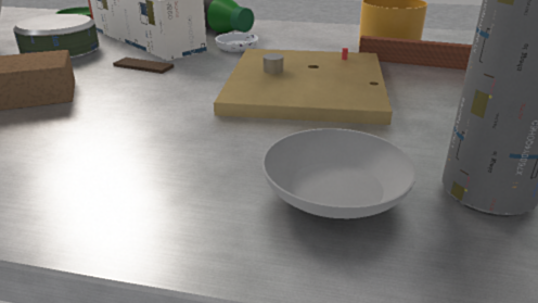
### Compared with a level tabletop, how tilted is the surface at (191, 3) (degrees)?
90 degrees

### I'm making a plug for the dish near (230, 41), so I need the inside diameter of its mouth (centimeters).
4.7 centimeters

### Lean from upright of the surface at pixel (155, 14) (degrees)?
0 degrees

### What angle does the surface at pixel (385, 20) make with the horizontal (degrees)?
90 degrees

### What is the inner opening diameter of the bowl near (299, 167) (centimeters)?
8.5 centimeters

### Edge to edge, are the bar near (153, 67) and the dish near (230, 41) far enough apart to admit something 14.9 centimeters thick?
no

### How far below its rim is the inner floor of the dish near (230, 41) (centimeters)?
0.9 centimeters

